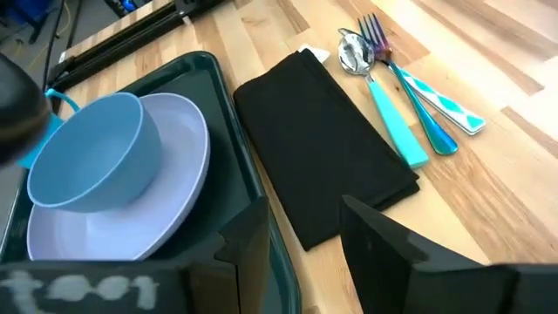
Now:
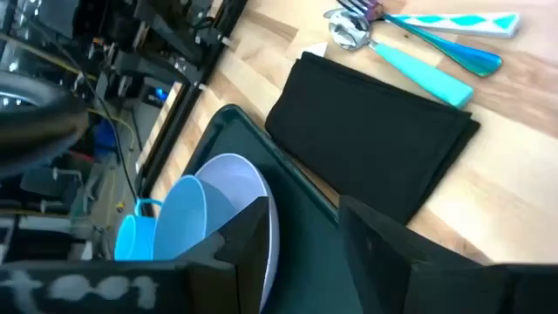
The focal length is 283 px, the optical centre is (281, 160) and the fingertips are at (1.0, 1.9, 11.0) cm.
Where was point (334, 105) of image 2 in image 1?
[310, 111]
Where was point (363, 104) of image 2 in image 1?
[337, 123]
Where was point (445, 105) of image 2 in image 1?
[402, 160]
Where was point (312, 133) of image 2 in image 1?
[277, 123]
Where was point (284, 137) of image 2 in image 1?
[247, 114]
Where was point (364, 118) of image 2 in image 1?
[333, 136]
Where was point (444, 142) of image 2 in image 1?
[386, 190]
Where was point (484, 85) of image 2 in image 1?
[435, 161]
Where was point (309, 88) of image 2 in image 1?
[295, 83]
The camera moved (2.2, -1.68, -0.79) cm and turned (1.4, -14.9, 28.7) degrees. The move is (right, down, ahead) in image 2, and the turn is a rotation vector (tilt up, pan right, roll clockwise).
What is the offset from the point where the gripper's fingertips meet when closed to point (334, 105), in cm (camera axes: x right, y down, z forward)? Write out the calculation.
In image 1: (310, 111)
Lens distortion: small
Without the rotation = (310, 111) rotated by (-1.4, 14.9, -28.7) degrees = (357, 89)
Disparity in x = 357 - 334 = 23 px
Pixels from centre = 357 - 281 = 76 px
Depth = (focal length × move right - pixels from centre × move ahead) / disparity = (283 × 2.2 - 76 × (-0.79)) / 23 = (622.6 - (-60.04)) / 23 = 682.64 / 23 = 29.7 cm
Right of the camera = (x - centre x) × depth / focal length = (334 - 281) × 29.7 / 283 = 5.6 cm
Down from the camera = (y - centre y) × depth / focal length = (105 - 160) × 29.7 / 283 = -5.8 cm
From the fingertips = (right, down, depth) - fingertips = (5.6, -5.8, 29.7) - (1.0, 1.9, 11.0) = (4.6, -7.7, 18.7) cm
Would the fingertips close on that exact spot? no
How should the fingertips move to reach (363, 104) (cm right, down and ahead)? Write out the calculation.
In image 1: (337, 123)
Lens distortion: small
Without the rotation = (337, 123) rotated by (-1.4, 14.9, -28.7) degrees = (390, 84)
Disparity in x = 390 - 363 = 27 px
Pixels from centre = 390 - 281 = 109 px
Depth = (focal length × move right - pixels from centre × move ahead) / disparity = (283 × 2.2 - 109 × (-0.79)) / 27 = (622.6 - (-86.11)) / 27 = 708.71 / 27 = 26.2 cm
Right of the camera = (x - centre x) × depth / focal length = (363 - 281) × 26.2 / 283 = 7.6 cm
Down from the camera = (y - centre y) × depth / focal length = (104 - 160) × 26.2 / 283 = -5.2 cm
From the fingertips = (right, down, depth) - fingertips = (7.6, -5.2, 26.2) - (1.0, 1.9, 11.0) = (6.6, -7.1, 15.2) cm
Would the fingertips close on that exact spot? no
